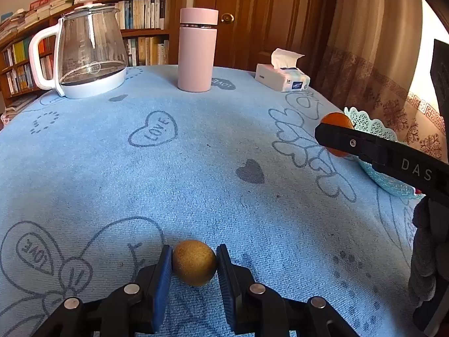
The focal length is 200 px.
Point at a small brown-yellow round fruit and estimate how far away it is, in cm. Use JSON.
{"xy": [194, 262], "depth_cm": 11.0}
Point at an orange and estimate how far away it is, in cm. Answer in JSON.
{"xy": [337, 118], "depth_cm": 12.8}
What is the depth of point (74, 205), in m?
0.154
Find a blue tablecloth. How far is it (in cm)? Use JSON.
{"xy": [163, 166], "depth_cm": 19.5}
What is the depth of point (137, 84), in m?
0.347
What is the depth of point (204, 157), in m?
0.209
